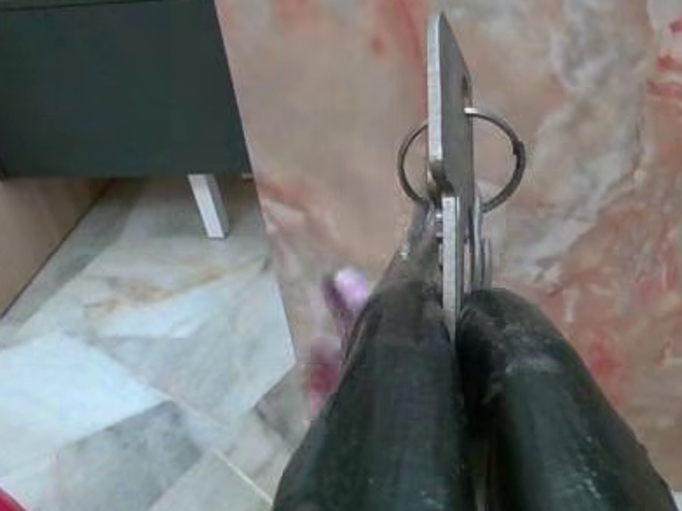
Question: Depth reading at the spot at [513, 340] in meters? No need to be exact.
Answer: 0.07 m

Question: Depth reading at the spot at [632, 86] in meters? No need to be exact.
Answer: 0.45 m

Question: Depth reading at the spot at [197, 405] in meters? No need to be exact.
Answer: 1.18 m

